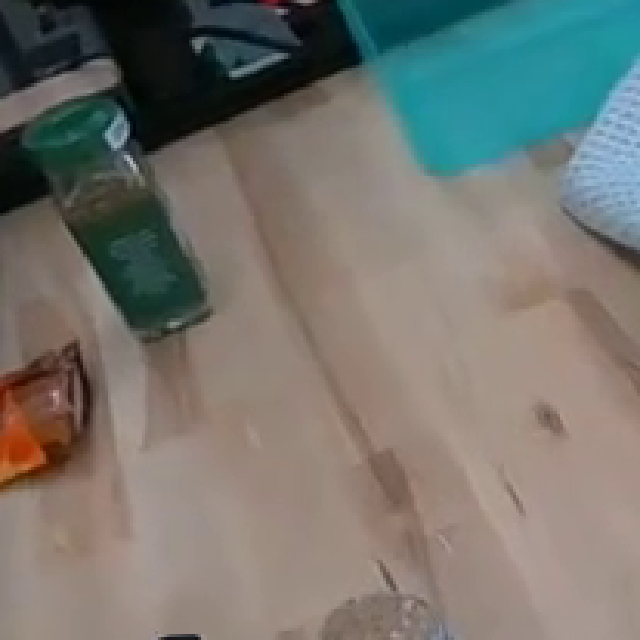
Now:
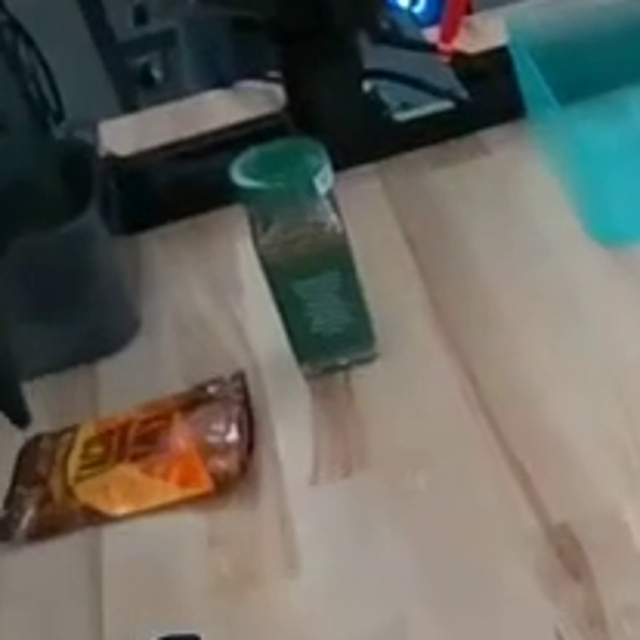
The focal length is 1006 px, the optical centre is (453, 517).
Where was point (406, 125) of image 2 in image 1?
[241, 81]
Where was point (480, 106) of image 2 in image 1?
[314, 54]
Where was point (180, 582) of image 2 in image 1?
[15, 558]
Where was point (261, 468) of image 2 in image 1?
[95, 436]
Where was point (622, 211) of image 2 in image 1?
[455, 141]
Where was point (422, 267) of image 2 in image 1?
[259, 220]
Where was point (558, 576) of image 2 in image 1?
[379, 505]
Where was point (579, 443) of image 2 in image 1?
[406, 372]
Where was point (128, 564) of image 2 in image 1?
out of view
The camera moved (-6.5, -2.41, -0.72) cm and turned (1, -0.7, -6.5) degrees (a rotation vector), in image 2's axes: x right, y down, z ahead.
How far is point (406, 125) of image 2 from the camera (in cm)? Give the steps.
In image 1: (241, 81)
Lens distortion: small
With the camera's turn undone = (241, 81) rotated by (-1, 0.7, 6.5) degrees = (305, 82)
Disparity in x = 305 - 406 = -101 px
Pixels from centre = 305 - 453 = -148 px
Depth = (focal length * move right - pixels from centre * move ahead) / disparity = (1006 * (-6.5) - (-148) * (-0.72)) / (-101) = (-6539 - 106.56) / (-101) = -6645.56 / (-101) = 65.8 cm
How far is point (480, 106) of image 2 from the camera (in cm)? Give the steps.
In image 1: (314, 54)
Lens distortion: small
With the camera's turn undone = (314, 54) rotated by (-1, 0.7, 6.5) degrees = (379, 64)
Disparity in x = 379 - 480 = -101 px
Pixels from centre = 379 - 453 = -74 px
Depth = (focal length * move right - pixels from centre * move ahead) / disparity = (1006 * (-6.5) - (-74) * (-0.72)) / (-101) = (-6539 - 53.28) / (-101) = -6592.28 / (-101) = 65.3 cm
